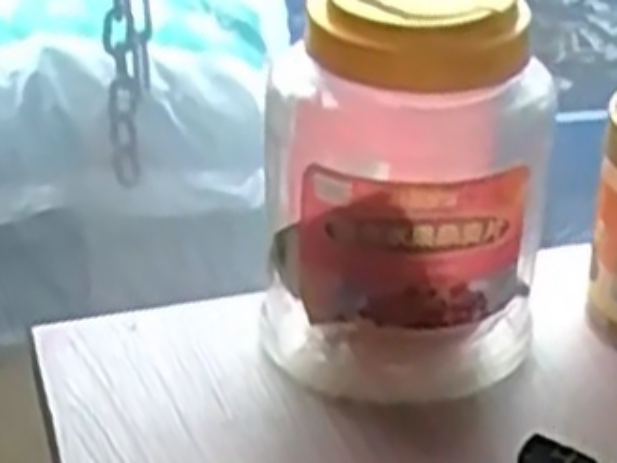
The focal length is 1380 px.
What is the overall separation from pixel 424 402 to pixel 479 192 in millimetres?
101

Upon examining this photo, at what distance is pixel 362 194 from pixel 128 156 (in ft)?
1.83

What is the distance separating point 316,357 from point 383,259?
6.7 centimetres

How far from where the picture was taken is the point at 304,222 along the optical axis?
1.805 ft

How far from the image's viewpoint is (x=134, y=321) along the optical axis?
0.62 m

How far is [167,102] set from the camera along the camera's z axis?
3.674 feet

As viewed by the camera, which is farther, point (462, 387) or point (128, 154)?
point (128, 154)

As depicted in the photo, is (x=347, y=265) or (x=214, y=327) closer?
(x=347, y=265)

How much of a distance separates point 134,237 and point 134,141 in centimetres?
8.8

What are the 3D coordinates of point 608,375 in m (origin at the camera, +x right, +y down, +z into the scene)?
(0.133, 0.064, 0.607)

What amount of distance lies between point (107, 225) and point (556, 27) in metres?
0.62

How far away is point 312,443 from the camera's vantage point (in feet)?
1.85

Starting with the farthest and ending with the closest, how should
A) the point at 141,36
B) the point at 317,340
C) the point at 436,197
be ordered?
the point at 141,36, the point at 317,340, the point at 436,197

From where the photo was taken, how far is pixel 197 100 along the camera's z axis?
1.16 m

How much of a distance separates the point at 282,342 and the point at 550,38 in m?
0.95

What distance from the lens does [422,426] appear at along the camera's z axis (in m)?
0.57

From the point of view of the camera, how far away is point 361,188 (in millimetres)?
530

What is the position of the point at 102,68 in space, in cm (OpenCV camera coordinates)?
(-16.0, -12.7, 108.6)

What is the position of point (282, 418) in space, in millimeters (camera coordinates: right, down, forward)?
(-11, 77, 574)

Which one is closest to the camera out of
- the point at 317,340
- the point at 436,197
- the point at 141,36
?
the point at 436,197

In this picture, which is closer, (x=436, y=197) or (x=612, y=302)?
(x=436, y=197)

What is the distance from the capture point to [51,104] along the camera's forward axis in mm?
1125

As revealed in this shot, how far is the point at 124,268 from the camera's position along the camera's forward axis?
46.38 inches
